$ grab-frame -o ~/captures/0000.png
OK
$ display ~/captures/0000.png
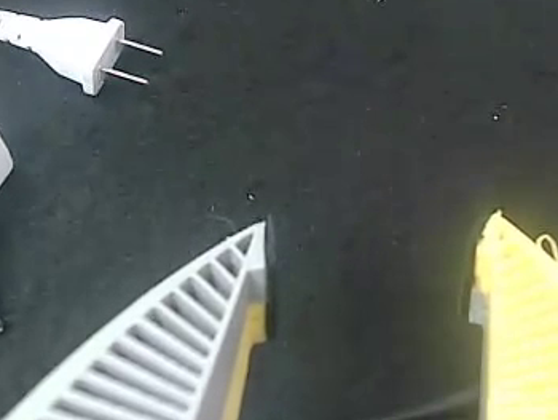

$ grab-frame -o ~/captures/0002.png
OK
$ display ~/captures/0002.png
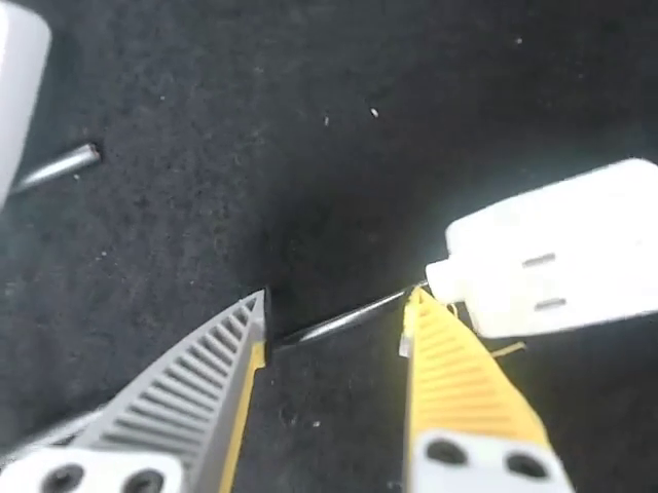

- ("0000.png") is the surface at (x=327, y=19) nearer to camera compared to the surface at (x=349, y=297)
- no
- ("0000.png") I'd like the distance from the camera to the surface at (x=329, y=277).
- around 20.4 centimetres
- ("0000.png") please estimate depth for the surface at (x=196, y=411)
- around 9.1 centimetres
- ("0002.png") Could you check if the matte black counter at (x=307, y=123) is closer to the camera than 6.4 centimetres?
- no
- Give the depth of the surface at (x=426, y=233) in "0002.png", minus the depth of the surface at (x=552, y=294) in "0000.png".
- 3.3 centimetres
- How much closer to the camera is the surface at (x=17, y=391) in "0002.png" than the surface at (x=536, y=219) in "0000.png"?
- 6.9 centimetres
